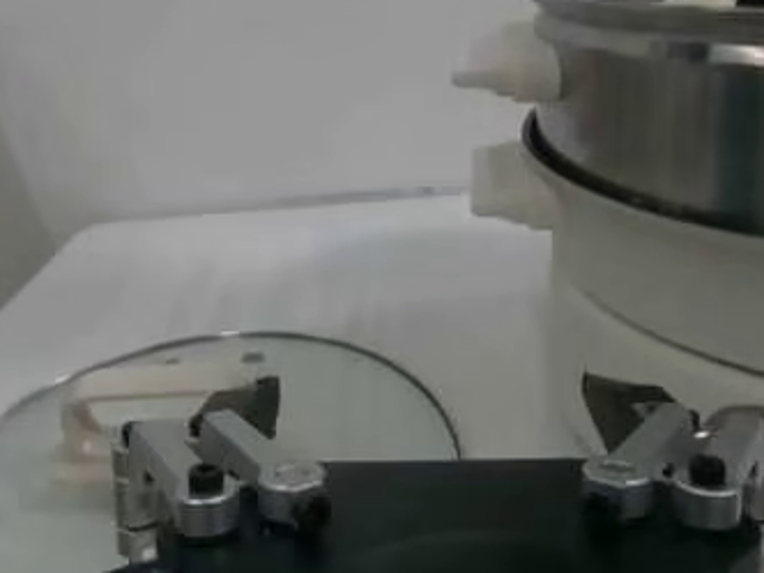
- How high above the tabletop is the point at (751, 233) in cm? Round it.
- 15 centimetres
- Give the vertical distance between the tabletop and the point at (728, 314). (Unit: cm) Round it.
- 11 centimetres
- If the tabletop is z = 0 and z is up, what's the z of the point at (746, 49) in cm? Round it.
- 21 centimetres
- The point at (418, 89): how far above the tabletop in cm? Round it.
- 10 centimetres
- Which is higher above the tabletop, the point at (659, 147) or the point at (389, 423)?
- The point at (659, 147)
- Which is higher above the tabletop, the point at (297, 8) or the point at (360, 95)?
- The point at (297, 8)
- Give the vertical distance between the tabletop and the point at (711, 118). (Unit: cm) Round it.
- 19 centimetres
